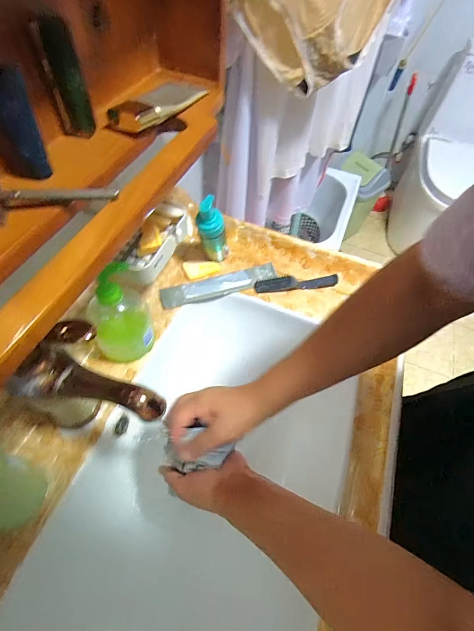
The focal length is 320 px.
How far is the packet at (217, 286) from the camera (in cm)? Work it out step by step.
Edges: (159, 301), (275, 273)
Real size ≈ 22.1 cm
Apparent size = √((275 − 159)² + (301 − 273)²) = 119 px
Depth = focal length × real size ÷ apparent size = 320 × 22.1 ÷ 119 = 59.4 cm
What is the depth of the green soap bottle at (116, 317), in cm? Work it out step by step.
Edges: (116, 283), (116, 362)
Real size ≈ 11.3 cm
Apparent size = 362 − 283 = 79 px
Depth = focal length × real size ÷ apparent size = 320 × 11.3 ÷ 79 = 45.8 cm
